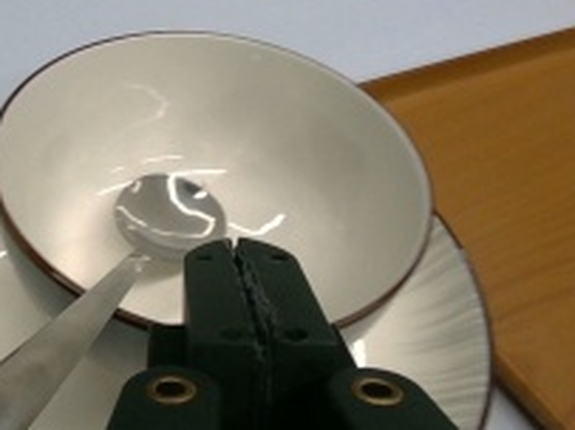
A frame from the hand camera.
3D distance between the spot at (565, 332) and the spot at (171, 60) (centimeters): 17.0
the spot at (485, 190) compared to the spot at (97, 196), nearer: spot at (97, 196)
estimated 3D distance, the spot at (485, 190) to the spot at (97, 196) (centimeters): 17.4
